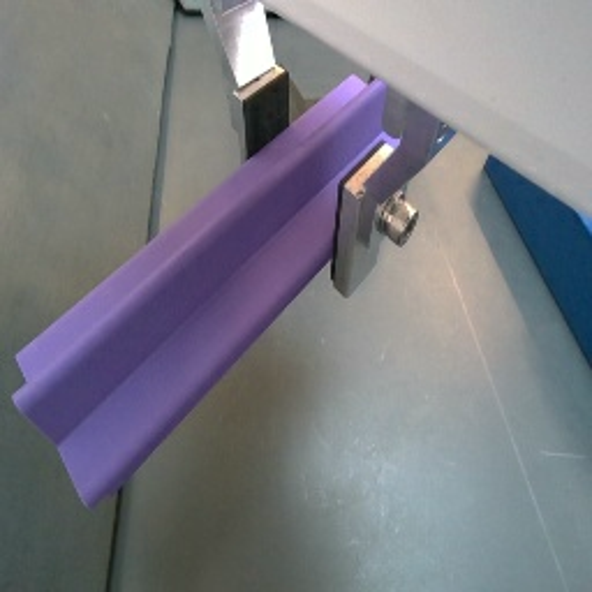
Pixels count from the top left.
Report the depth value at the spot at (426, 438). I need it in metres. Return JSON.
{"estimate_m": 0.236}

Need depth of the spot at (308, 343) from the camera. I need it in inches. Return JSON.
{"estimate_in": 10.4}

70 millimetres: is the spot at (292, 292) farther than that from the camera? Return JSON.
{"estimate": true}

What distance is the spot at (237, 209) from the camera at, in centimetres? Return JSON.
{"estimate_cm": 12.7}

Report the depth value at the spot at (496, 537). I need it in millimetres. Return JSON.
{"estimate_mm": 211}

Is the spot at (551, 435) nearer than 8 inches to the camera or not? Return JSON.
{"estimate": false}

